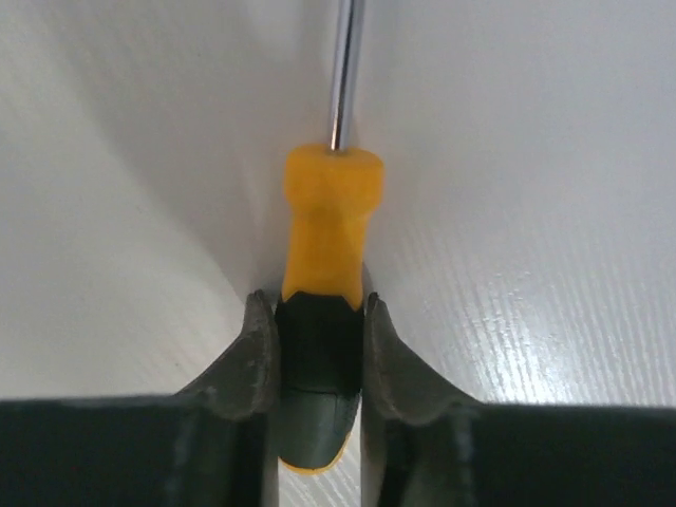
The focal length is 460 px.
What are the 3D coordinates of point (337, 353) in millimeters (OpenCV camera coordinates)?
(0, 28, 130)

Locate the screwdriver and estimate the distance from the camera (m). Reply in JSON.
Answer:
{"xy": [329, 226], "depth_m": 0.123}

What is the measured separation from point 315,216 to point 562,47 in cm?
7.8

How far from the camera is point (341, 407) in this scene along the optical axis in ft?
0.438

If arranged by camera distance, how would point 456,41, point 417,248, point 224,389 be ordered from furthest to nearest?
point 417,248 → point 456,41 → point 224,389

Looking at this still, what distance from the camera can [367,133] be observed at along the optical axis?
0.415 feet

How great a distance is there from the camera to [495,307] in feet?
0.513

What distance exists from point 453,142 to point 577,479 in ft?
0.359

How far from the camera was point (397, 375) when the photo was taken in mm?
85

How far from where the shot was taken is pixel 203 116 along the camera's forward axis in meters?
0.122

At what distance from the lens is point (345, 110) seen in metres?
0.121

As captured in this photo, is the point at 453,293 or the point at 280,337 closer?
the point at 280,337

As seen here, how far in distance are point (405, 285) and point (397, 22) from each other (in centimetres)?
7.8

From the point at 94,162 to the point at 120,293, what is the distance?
43 mm

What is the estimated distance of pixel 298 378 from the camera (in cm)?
13.0

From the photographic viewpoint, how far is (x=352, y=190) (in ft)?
0.395

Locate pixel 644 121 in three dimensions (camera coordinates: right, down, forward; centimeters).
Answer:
(8.7, -3.7, 12.9)

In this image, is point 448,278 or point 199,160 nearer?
point 199,160
